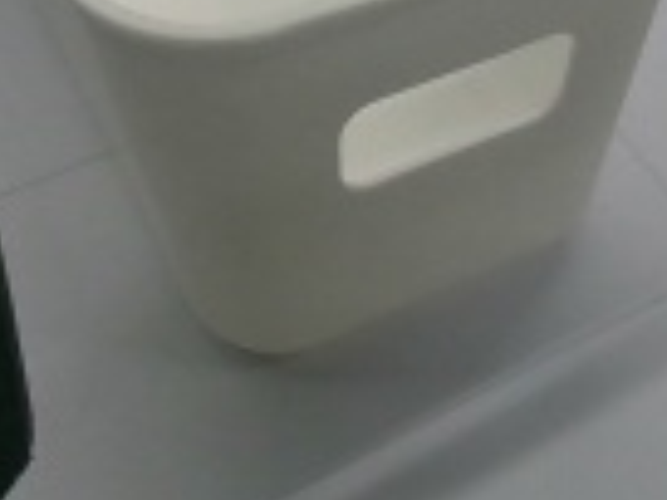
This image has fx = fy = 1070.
Operator: How far does the camera sit from the spot at (100, 276) (m)? A rough figure will do. Digits only.
Robot: 0.23
Operator: the depth at the spot at (252, 134) (m)? A rough figure will do. Digits only.
Robot: 0.15
Operator: Estimate how far from the lens the spot at (375, 281) is. I need it in m. A rough figure will do. Digits only.
Robot: 0.20
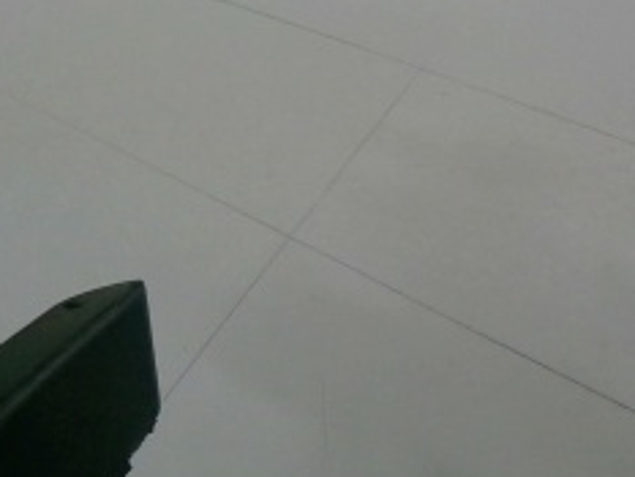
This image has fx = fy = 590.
Operator: How far does the camera sit from the spot at (325, 312) (m)? A rough figure will do. Digits only.
Robot: 0.20
Operator: the depth at the spot at (546, 194) (m)? A rough figure will do. Digits only.
Robot: 0.20
Operator: Estimate how far from the lens the spot at (581, 99) is. I need it in m. A rough figure will do. Digits only.
Robot: 0.22
